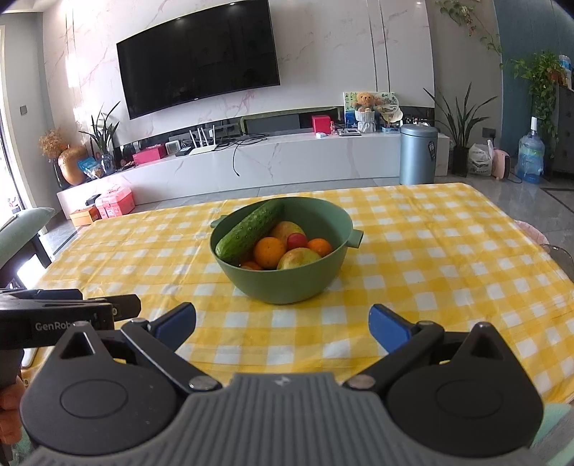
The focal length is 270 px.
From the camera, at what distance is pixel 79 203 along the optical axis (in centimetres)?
194.1

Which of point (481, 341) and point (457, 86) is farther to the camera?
point (457, 86)

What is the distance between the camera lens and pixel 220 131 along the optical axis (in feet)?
6.158

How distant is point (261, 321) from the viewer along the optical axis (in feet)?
1.080

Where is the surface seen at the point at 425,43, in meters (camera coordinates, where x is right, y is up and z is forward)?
(1.067, 1.488, 1.388)

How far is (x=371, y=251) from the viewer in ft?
1.387

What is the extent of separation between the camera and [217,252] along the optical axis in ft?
1.075

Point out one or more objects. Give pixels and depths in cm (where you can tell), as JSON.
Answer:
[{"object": "cucumber", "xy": [249, 229], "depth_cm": 36.1}, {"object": "small red fruit", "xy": [296, 240], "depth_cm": 37.1}, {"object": "green bowl", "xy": [287, 283], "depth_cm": 29.8}, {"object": "green-cushioned chair", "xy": [21, 229]}]

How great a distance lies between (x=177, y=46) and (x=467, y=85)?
224.7 centimetres

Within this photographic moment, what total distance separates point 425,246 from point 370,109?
1568 mm

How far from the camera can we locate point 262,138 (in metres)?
1.839

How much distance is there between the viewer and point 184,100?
5.460 feet

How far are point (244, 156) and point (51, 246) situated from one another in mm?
1781

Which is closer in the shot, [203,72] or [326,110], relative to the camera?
[203,72]

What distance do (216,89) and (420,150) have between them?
1.408m

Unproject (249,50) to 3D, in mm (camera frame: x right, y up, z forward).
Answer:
(-227, 1283, 1460)

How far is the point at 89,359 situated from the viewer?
5.5 cm

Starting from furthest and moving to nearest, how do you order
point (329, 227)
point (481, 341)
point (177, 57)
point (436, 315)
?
1. point (177, 57)
2. point (329, 227)
3. point (436, 315)
4. point (481, 341)
